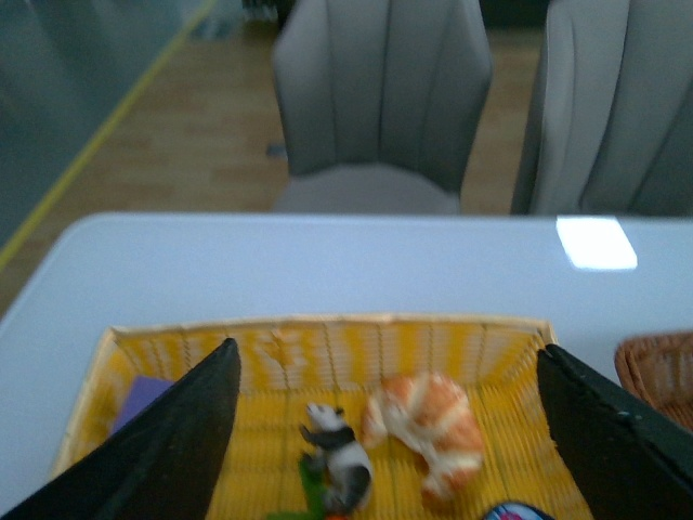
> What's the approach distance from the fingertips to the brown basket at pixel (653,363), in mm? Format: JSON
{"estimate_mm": 201}
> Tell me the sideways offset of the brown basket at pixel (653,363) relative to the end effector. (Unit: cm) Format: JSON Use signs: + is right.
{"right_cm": 25.8}
